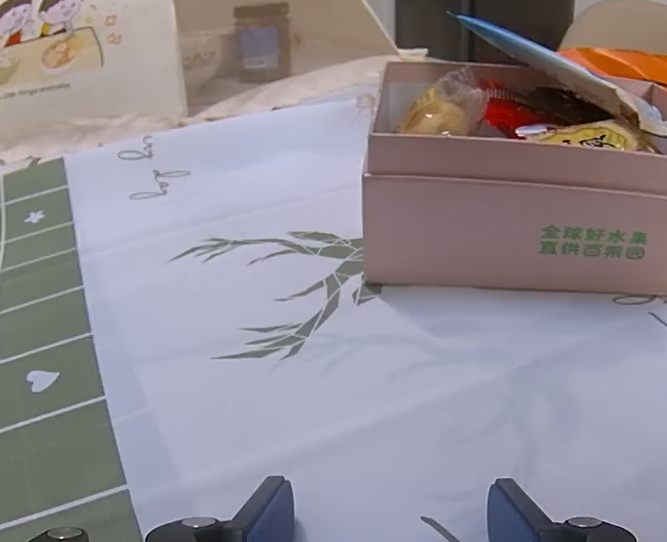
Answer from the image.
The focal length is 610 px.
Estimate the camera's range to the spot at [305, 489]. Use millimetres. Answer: 172
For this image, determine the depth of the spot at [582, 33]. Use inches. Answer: 46.3
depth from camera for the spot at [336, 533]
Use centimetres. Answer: 15.7
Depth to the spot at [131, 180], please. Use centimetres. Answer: 41.2
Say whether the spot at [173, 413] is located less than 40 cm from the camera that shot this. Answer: Yes.
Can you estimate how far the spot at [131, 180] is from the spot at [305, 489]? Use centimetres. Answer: 30.3
